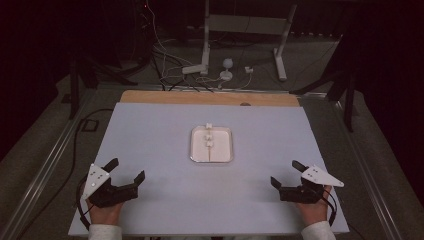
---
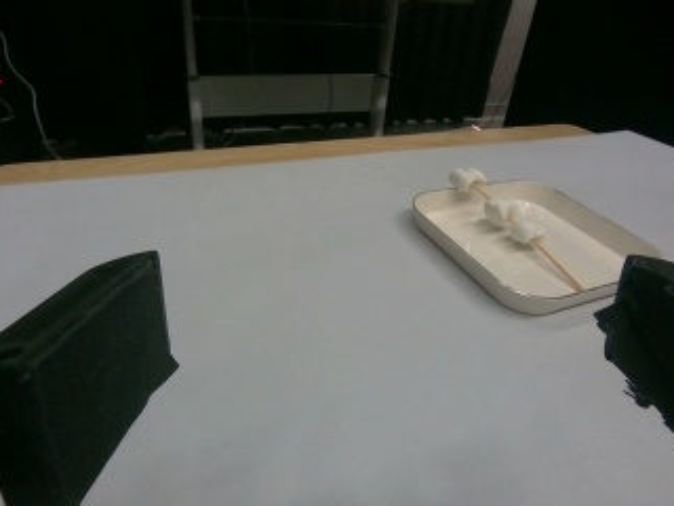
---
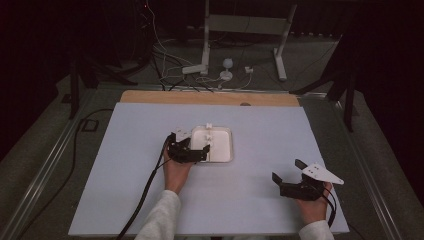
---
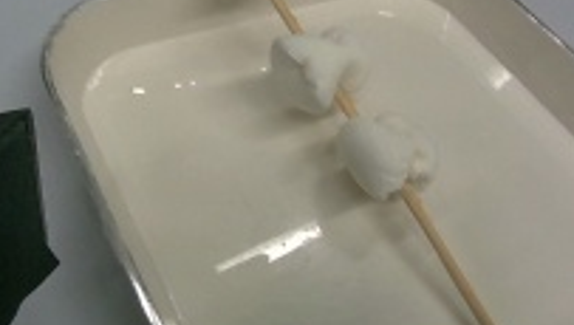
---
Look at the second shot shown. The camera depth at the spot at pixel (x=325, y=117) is 2.11 m.
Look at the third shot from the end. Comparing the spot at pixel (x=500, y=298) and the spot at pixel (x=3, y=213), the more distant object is the spot at pixel (x=3, y=213).
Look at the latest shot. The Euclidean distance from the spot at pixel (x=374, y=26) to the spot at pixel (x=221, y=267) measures 0.10 m.
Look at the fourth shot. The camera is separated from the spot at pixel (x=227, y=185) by 0.16 m.
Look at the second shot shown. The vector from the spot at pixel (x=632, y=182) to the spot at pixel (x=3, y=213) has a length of 0.59 m.
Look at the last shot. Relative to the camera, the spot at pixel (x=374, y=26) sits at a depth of 0.21 m.
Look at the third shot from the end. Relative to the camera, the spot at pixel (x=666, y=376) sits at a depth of 0.07 m.
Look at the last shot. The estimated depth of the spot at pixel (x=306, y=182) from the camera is 0.17 m.
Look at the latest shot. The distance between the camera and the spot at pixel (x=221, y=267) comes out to 0.15 m.
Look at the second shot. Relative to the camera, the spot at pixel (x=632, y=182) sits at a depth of 0.49 m.
